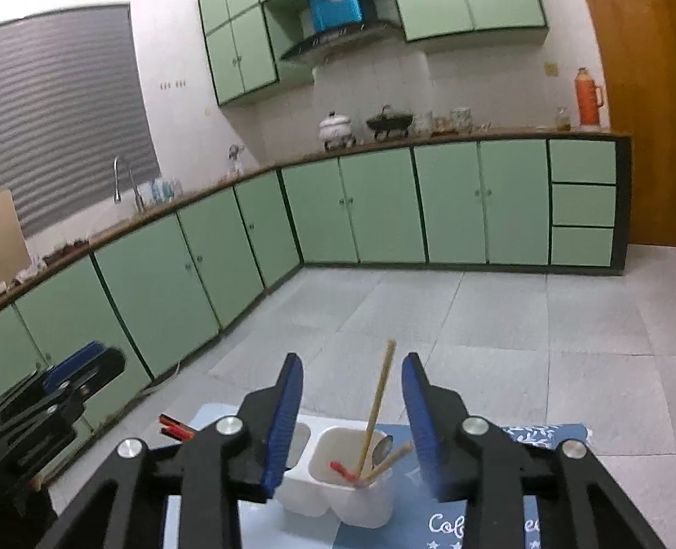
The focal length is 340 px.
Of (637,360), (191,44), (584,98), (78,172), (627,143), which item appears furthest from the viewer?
(191,44)

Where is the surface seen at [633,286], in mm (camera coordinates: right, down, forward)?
(1578, 58, 1288)

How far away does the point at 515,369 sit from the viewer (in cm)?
111.1

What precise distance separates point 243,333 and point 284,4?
2.277m

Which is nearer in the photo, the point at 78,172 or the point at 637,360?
the point at 637,360

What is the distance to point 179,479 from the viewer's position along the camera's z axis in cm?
6.6

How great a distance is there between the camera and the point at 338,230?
2.214m

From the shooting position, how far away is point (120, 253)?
1.301 meters

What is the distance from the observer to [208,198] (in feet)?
5.639

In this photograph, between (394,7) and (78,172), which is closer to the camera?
(78,172)

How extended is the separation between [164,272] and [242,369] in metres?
0.608

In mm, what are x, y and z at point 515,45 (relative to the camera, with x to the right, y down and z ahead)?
(1086, -1448, 1530)

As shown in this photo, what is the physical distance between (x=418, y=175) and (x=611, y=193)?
1.079 metres

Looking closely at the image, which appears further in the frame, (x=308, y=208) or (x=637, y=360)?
(x=308, y=208)

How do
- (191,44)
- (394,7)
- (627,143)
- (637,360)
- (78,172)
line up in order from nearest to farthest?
(637,360) → (627,143) → (78,172) → (394,7) → (191,44)

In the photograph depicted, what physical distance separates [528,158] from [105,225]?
2391 mm

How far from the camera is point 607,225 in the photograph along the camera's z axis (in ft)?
4.373

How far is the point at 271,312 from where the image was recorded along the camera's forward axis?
77.93 inches

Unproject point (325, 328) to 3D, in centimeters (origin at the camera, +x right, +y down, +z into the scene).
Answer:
(-6.2, 27.4, 169.3)

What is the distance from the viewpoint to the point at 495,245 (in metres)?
1.735

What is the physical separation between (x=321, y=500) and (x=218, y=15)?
291.9 centimetres

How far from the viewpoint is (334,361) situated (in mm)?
1435

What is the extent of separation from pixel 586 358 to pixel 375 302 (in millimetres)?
1114
